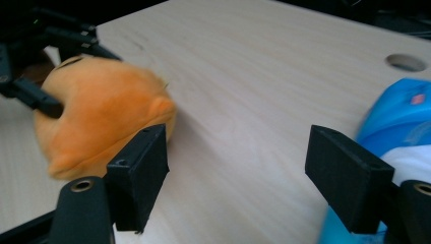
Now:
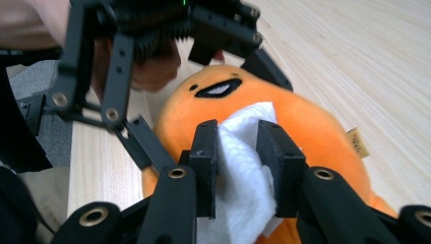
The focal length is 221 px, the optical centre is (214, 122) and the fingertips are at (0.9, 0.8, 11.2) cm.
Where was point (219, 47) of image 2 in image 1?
[77, 51]
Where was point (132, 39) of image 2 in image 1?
[5, 43]
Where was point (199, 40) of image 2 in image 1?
[62, 49]
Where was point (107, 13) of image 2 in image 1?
out of view
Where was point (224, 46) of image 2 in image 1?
[79, 49]
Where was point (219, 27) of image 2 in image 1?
[65, 36]
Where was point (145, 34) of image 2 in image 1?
[14, 41]
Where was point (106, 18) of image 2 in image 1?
out of view
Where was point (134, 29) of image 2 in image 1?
[2, 38]
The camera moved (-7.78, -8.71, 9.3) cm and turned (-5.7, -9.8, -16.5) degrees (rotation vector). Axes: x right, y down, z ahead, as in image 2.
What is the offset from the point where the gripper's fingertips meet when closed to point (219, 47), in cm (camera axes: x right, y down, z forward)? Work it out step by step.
Same point in image 1: (77, 51)
Lens distortion: small
Without the rotation = (77, 51) rotated by (5.7, 9.8, 16.5) degrees = (147, 3)
Disparity in x = 147 − 219 = -72 px
Pixels from centre = 147 − 214 = -67 px
Depth = (focal length × move right − pixels from centre × move ahead) ÷ disparity = (221 × (-7.78) − (-67) × 9.3) ÷ (-72) = (-1719.38 − (-623.1)) ÷ (-72) = -1096.28 ÷ (-72) = 15.2 cm
Right of the camera = (x − centre x) × depth ÷ focal length = (219 − 214) × 15.2 ÷ 221 = 0.3 cm
Down from the camera = (y − centre y) × depth ÷ focal length = (47 − 122) × 15.2 ÷ 221 = -5.2 cm
From the fingertips = (right, down, depth) − fingertips = (0.3, -5.2, 15.2) − (0.9, 0.8, 11.2) = (-0.6, -6.0, 4.0) cm
Between the fingers? no
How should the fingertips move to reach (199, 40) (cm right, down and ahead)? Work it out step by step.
Same point in image 1: (62, 49)
Lens distortion: small
Without the rotation = (62, 49) rotated by (5.7, 9.8, 16.5) degrees = (134, -2)
Disparity in x = 134 − 199 = -65 px
Pixels from centre = 134 − 214 = -80 px
Depth = (focal length × move right − pixels from centre × move ahead) ÷ disparity = (221 × (-7.78) − (-80) × 9.3) ÷ (-65) = (-1719.38 − (-744)) ÷ (-65) = -975.38 ÷ (-65) = 15.0 cm
Right of the camera = (x − centre x) × depth ÷ focal length = (199 − 214) × 15.0 ÷ 221 = -1.0 cm
Down from the camera = (y − centre y) × depth ÷ focal length = (40 − 122) × 15.0 ÷ 221 = -5.6 cm
From the fingertips = (right, down, depth) − fingertips = (-1.0, -5.6, 15.0) − (0.9, 0.8, 11.2) = (-1.9, -6.4, 3.8) cm
Between the fingers? no
